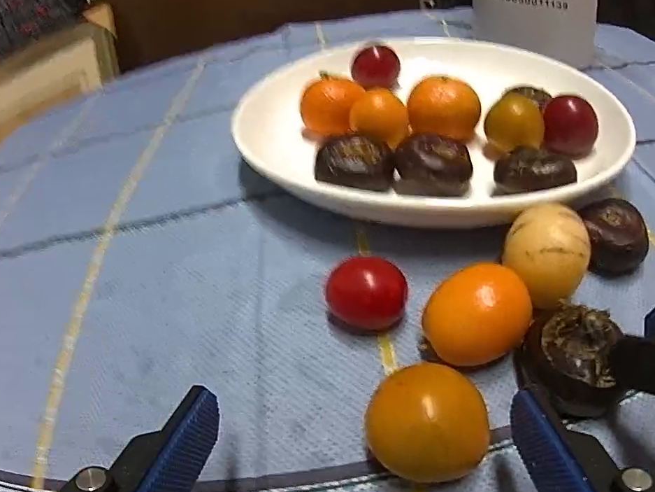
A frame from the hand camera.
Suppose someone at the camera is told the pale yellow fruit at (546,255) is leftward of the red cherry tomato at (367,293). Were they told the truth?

No.

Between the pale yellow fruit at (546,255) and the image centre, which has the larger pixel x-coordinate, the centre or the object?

The object.

